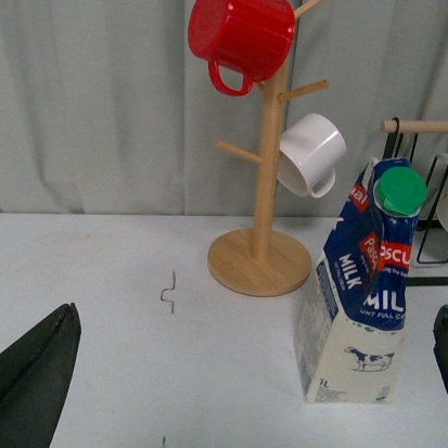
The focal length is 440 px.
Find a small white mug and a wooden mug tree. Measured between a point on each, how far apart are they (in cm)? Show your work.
Small white mug: pixel (310, 153), depth ≈ 45.6 cm
Wooden mug tree: pixel (266, 167), depth ≈ 45.3 cm
Offset across the image ≈ 5.0 cm
Depth offset = 45.6 - 45.3 = 0.3 cm
Straight-line distance = sqrt(offset across the image^2 + depth offset^2) = sqrt(5.0^2 + 0.3^2) = 5.0 cm
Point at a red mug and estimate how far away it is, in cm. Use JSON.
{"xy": [240, 23], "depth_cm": 33.9}
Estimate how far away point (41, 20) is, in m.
0.459
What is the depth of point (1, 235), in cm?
57.9
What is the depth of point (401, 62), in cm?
49.0
